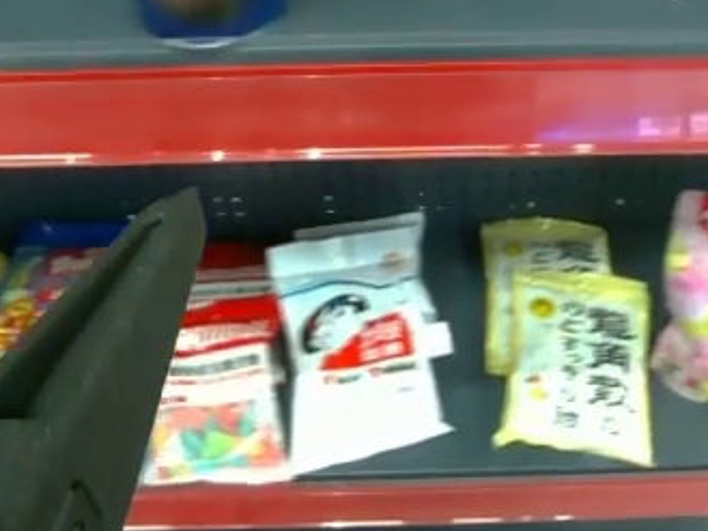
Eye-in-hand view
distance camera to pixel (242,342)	648 mm
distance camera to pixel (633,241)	740 mm
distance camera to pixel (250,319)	663 mm
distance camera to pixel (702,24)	282 mm
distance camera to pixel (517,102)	287 mm
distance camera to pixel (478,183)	730 mm
